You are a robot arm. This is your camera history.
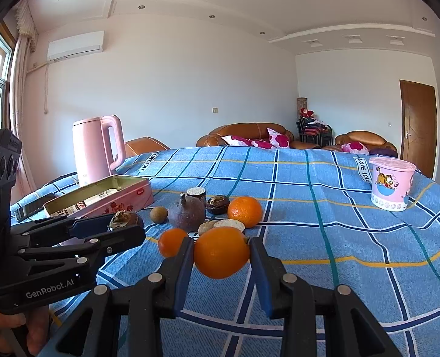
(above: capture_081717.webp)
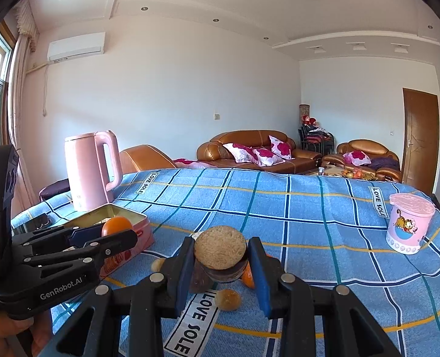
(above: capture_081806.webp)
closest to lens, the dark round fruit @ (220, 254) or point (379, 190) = dark round fruit @ (220, 254)
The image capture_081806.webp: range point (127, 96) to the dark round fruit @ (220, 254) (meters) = 2.54
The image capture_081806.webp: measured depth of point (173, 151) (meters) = 2.57
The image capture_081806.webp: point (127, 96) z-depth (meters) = 2.05
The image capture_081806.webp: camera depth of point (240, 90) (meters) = 3.03
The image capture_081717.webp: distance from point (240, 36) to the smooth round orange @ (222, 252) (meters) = 3.98
